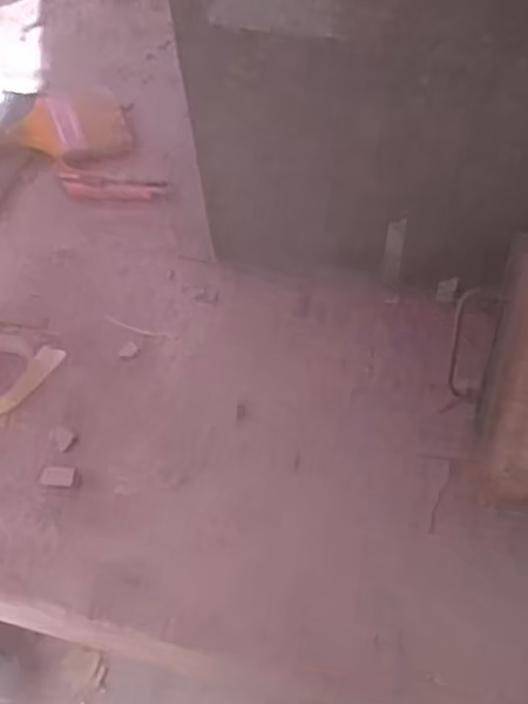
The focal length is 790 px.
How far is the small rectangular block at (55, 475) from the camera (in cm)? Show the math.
Edges: (39, 476), (75, 478)
Real size ≈ 3.5 cm
Size in pixels = √((75 − 39)² + (478 − 476)²) = 36 px
Distance from the camera = focal length × real size / size in pixels = 790 × 3.5 / 36 = 76.8 cm
